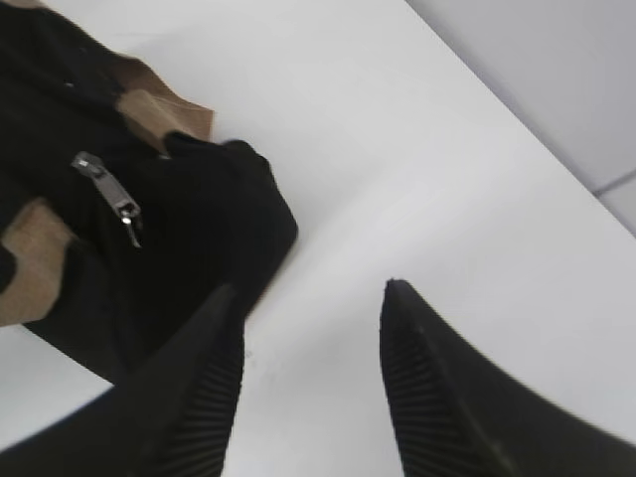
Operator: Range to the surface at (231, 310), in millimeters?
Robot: 101 millimeters
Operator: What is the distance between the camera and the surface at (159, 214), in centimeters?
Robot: 34.5 centimeters
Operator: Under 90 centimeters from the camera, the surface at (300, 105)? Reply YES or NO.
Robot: YES
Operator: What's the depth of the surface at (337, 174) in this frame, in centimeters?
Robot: 39.5 centimeters
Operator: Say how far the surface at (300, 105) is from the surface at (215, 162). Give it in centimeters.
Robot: 10.1 centimeters
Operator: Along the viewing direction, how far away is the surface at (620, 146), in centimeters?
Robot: 35.5 centimeters
